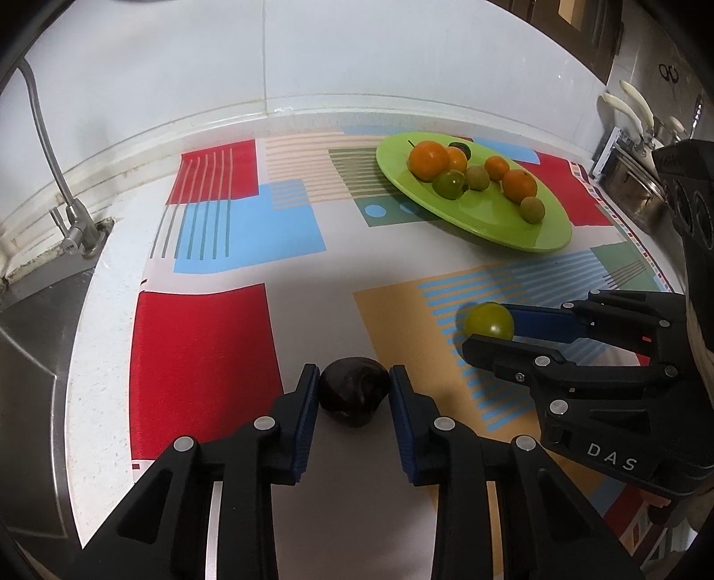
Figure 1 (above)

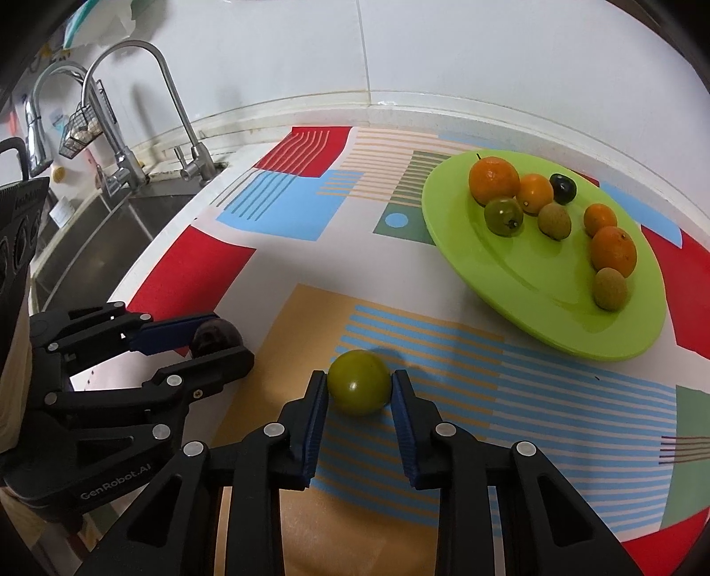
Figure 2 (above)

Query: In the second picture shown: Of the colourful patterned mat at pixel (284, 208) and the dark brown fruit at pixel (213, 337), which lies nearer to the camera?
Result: The dark brown fruit is closer.
